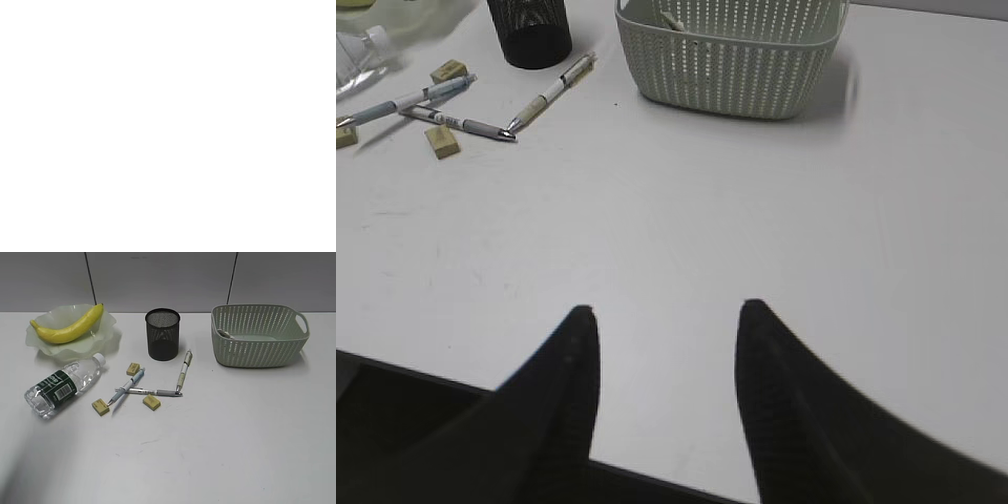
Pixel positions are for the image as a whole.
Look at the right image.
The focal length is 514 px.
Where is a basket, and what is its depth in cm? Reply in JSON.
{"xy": [730, 63], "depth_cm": 45.3}
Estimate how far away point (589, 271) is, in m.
0.402
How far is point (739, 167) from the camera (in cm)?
46.8
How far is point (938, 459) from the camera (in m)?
0.062
